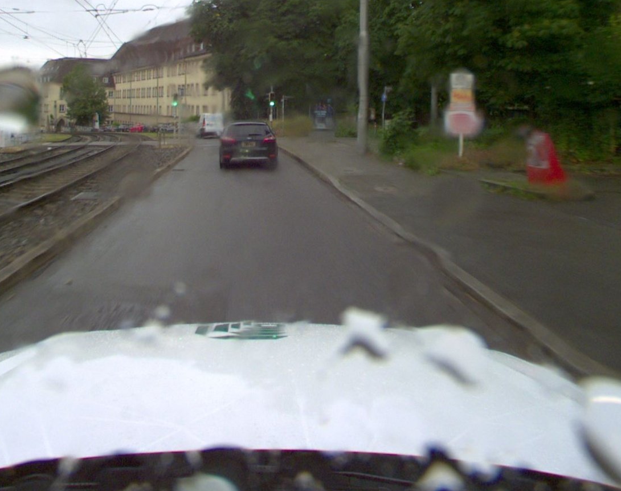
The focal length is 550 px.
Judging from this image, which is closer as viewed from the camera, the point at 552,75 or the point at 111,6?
the point at 552,75

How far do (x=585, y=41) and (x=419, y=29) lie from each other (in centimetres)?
536

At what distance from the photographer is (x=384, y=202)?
9579 millimetres

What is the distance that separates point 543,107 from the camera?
14.7 meters

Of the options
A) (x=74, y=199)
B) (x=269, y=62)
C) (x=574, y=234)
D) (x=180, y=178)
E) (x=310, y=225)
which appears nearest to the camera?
(x=574, y=234)

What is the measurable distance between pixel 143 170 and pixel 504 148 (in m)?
9.45

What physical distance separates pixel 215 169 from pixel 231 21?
4212cm

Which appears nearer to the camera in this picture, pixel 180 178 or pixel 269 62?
pixel 180 178

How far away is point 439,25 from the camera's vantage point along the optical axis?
15347mm

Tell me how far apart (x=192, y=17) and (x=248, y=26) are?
735 centimetres

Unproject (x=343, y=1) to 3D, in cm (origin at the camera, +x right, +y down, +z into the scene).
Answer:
(305, -2111, 4676)

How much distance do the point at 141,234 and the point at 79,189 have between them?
4.87 m

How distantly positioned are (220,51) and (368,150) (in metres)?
42.4

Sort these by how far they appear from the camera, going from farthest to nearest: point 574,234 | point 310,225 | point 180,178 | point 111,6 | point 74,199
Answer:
point 111,6, point 180,178, point 74,199, point 310,225, point 574,234

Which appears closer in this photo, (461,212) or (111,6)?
(461,212)

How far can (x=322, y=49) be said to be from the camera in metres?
48.5

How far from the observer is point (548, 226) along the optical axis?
25.2 feet

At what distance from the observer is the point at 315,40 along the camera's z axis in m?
49.1

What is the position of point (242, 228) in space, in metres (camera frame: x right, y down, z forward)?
(-0.93, -0.22, 7.51)

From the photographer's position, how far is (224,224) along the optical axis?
25.8 feet

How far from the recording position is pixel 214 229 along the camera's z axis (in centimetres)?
743

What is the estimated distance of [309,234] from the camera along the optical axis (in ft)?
23.9

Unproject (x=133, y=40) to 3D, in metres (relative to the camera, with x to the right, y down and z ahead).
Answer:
(-11.79, -13.13, 33.76)
